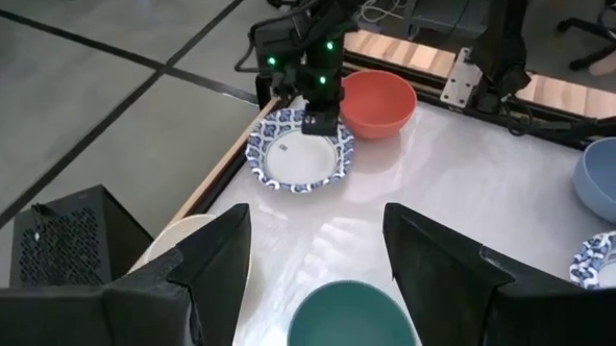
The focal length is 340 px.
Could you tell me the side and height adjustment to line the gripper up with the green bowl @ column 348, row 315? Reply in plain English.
Needs 73 mm right and 289 mm down to point at the green bowl.
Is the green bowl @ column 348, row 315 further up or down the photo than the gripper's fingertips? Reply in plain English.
The green bowl @ column 348, row 315 is further down in the photo.
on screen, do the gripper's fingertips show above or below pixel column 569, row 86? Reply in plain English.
The gripper's fingertips appear below pixel column 569, row 86 in the camera image.
